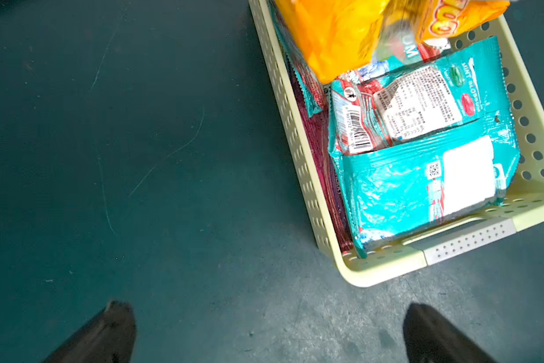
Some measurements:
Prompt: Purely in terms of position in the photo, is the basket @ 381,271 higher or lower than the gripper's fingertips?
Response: The basket @ 381,271 is higher in the photo.

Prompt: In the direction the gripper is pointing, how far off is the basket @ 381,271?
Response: In the gripper's forward direction, the gap from the tips to the basket @ 381,271 measures 8.7 centimetres.

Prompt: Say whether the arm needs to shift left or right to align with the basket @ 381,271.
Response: To reach the basket @ 381,271, the hand has to go right.

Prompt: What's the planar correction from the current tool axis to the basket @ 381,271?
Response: To line the gripper up with the basket @ 381,271 in its own frame, it should move 7.8 centimetres to the right and 7.3 centimetres down.

